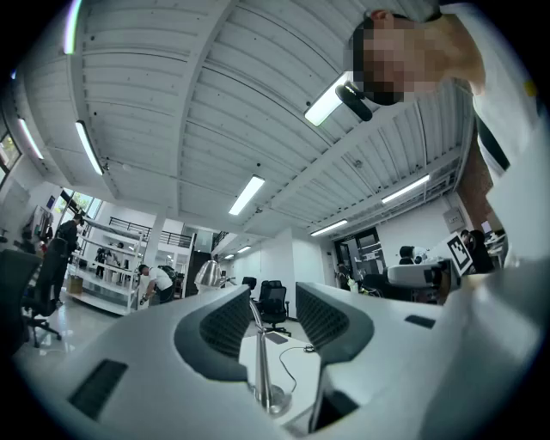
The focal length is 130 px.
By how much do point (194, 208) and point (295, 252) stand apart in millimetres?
3021

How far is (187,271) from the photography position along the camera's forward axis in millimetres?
4136

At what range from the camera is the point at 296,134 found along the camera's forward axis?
1.586m

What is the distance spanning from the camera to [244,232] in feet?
12.819

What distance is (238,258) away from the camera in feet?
17.532

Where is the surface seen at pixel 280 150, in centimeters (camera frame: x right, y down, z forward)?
(8.4, -105.5, 181.8)

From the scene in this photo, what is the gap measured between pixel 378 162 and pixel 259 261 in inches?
178.92

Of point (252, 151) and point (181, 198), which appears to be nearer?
point (252, 151)

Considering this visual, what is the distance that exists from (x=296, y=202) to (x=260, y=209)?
954 mm

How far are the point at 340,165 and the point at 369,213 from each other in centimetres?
257.6

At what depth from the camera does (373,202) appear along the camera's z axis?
2911mm

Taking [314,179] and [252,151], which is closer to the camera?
[252,151]

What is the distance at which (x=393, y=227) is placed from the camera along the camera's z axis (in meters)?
3.623

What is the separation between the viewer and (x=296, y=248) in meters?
3.859

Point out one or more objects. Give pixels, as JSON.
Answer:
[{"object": "white table", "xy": [302, 378]}, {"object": "phone", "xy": [278, 338]}, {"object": "desk lamp", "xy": [261, 365]}]

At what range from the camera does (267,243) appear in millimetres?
4564

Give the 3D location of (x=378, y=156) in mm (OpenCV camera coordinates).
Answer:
(1906, -1177, 1874)

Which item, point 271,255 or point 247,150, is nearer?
point 247,150
